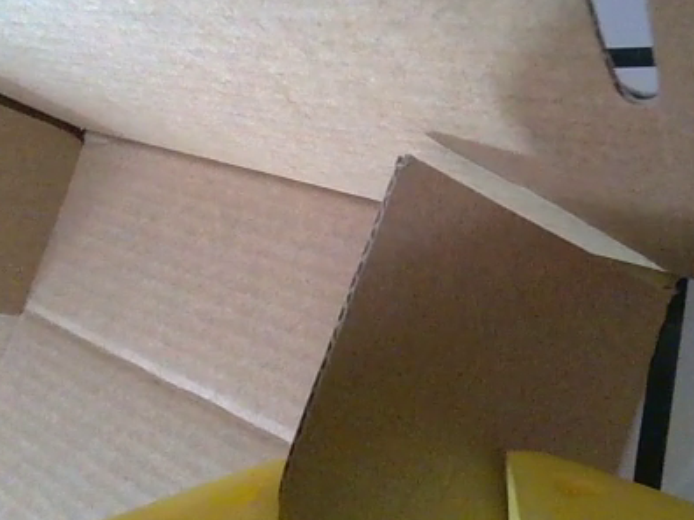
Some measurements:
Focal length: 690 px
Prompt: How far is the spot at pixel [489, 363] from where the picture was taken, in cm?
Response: 8.8 centimetres

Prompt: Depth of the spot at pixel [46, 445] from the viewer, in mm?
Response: 164 millimetres

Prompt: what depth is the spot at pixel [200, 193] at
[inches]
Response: 6.4 inches

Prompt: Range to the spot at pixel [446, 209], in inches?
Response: 3.2 inches

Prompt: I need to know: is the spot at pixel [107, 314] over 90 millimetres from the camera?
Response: Yes

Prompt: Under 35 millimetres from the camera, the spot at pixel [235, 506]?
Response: No

